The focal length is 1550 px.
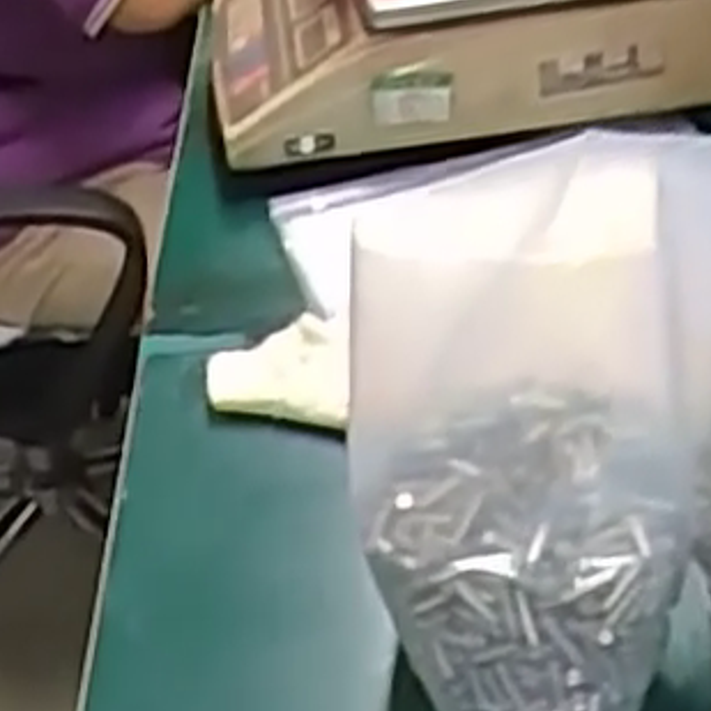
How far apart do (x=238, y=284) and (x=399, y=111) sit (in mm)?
150

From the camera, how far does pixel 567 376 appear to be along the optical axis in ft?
2.001

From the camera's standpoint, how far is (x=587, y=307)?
574mm

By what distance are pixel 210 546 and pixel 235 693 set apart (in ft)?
0.322

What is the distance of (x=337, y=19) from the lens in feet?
3.043

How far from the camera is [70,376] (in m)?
1.422

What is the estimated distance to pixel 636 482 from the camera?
0.582m

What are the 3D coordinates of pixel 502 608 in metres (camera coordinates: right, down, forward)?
(0.053, 0.090, 0.550)

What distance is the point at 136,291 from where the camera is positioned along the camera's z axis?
1.347m

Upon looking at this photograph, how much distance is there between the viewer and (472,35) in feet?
2.975

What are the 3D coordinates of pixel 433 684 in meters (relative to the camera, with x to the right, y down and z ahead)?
(0.029, 0.122, 0.572)

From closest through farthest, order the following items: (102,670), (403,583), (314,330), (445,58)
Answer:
(403,583), (102,670), (314,330), (445,58)

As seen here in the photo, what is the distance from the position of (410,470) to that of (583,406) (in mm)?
75

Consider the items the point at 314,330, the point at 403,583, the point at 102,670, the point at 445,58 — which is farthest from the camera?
the point at 445,58

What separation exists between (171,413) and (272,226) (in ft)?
0.561

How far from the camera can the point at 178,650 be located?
2.223 feet

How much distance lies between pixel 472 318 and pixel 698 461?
10.3 cm

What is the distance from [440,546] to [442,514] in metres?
0.013

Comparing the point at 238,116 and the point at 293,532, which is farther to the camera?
the point at 238,116

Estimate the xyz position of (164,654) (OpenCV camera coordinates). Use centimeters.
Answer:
(-8.4, 13.2, 68.0)

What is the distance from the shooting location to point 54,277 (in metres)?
1.369

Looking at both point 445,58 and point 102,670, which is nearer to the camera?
point 102,670
